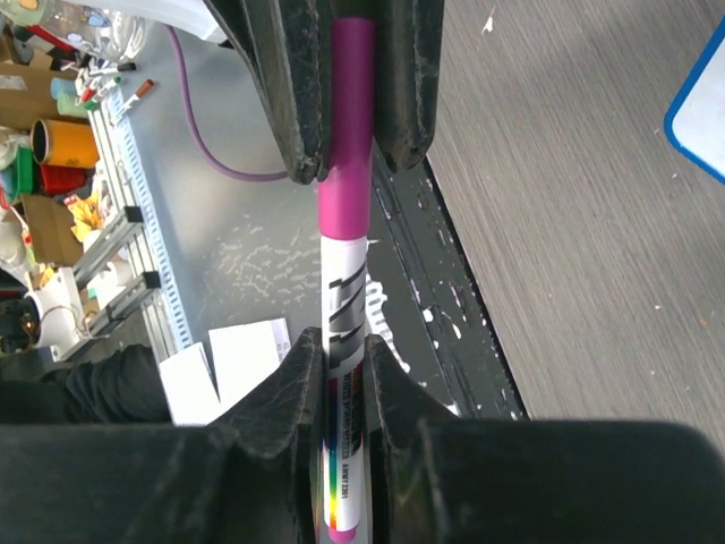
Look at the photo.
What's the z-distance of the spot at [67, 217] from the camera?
Its depth is about 2628 millimetres.
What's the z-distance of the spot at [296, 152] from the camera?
Its depth is about 85 millimetres.
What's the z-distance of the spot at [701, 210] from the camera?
Its depth is about 340 millimetres.
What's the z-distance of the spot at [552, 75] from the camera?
Its depth is about 394 millimetres.
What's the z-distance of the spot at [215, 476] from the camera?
Its depth is about 40 millimetres.
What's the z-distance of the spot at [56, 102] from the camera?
Its depth is about 2658 millimetres.
